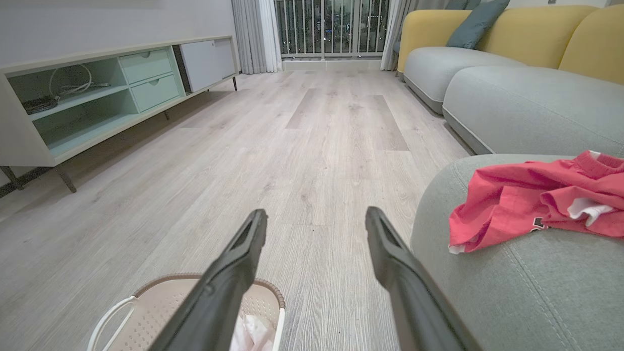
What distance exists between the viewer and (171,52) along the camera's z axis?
166.1 cm

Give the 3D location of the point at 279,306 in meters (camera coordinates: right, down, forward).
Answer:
(-0.057, 0.233, 0.443)

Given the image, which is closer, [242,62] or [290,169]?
[290,169]

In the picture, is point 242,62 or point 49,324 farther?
point 242,62

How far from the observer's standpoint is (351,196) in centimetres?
98.7

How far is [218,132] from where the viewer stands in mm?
1701

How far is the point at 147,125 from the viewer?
1.897 metres

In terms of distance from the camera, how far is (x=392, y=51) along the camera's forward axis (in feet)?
11.837

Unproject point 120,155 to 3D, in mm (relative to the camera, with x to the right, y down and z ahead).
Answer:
(-1114, -118, 1454)

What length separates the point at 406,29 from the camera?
8.986 feet

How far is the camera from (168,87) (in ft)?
5.455

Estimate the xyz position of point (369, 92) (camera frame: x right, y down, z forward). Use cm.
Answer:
(58.3, -83.4, 252.4)

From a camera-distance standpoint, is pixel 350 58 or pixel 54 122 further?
pixel 350 58

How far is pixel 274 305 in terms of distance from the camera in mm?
470

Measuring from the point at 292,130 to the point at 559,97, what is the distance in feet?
4.204

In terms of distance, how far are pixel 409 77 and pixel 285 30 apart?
2402 millimetres

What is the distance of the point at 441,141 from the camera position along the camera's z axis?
1422 millimetres

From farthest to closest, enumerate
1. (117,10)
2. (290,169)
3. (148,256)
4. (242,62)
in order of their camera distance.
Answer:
(242,62)
(117,10)
(290,169)
(148,256)

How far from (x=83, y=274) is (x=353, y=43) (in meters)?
4.287

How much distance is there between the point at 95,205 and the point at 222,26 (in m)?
3.008

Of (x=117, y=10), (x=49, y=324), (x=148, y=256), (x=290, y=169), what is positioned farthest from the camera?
(x=117, y=10)

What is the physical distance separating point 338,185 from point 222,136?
93.8cm

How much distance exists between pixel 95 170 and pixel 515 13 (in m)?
3.002
